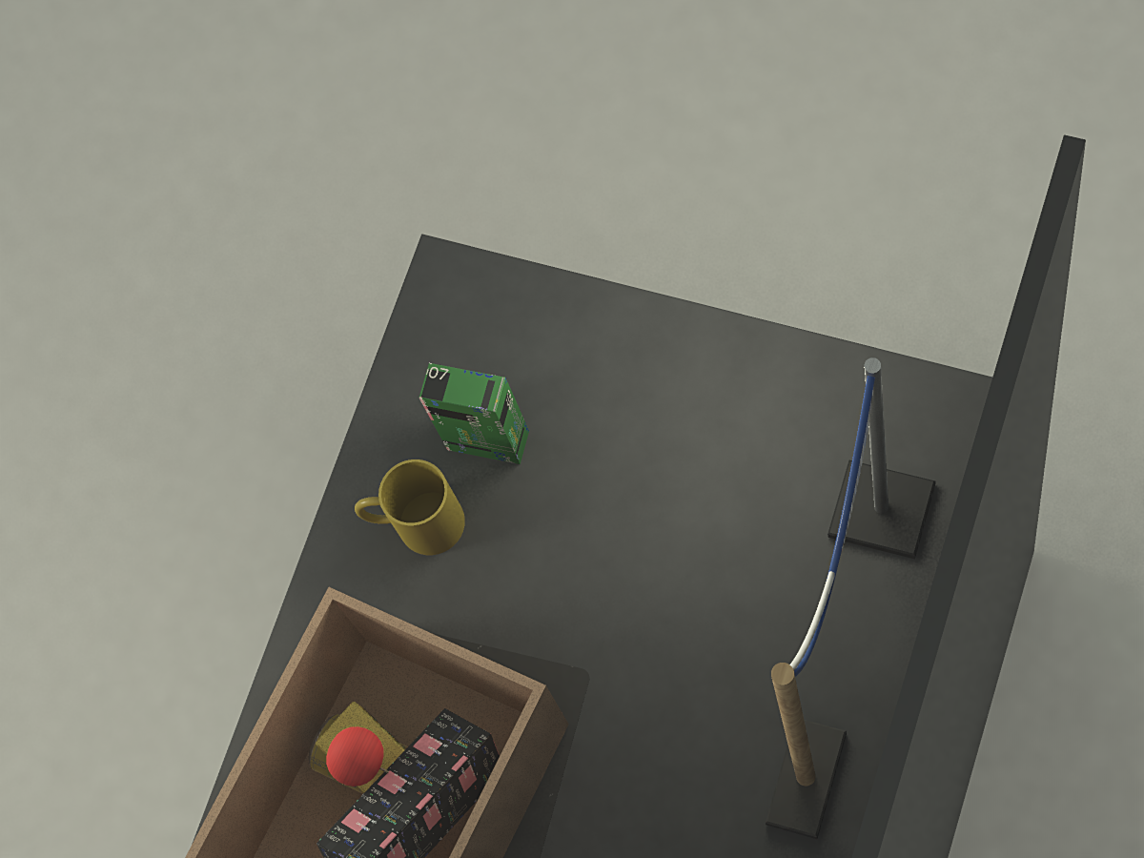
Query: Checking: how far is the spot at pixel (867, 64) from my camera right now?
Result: 3.61 meters
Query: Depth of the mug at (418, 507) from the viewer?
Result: 2.78 meters
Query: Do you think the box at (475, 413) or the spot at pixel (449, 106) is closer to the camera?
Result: The box at (475, 413)
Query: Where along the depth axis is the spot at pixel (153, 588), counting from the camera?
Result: 3.47 meters
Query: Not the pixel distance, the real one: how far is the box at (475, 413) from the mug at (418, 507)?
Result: 0.18 meters
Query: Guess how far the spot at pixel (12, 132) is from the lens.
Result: 3.77 meters
